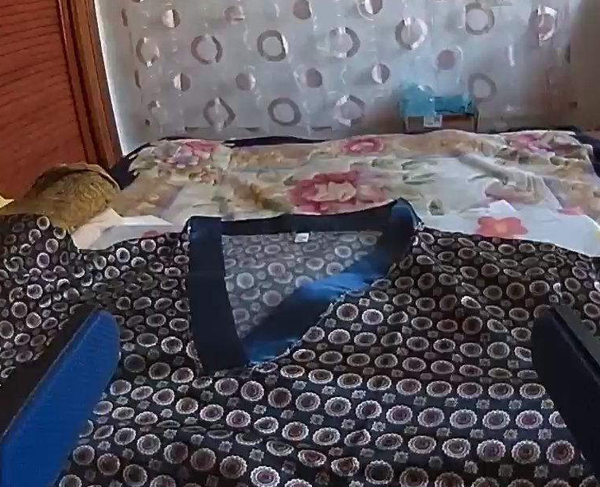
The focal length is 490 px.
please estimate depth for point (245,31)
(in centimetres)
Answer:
The camera is 198.8 centimetres from point (245,31).
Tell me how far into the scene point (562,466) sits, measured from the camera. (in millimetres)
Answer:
I'd estimate 214 millimetres.
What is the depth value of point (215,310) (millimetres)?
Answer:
Somewhere near 381 millimetres.
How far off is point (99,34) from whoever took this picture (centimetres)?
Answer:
Its depth is about 210.0 centimetres.
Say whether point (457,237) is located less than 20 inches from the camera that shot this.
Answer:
yes
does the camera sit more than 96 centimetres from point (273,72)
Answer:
yes
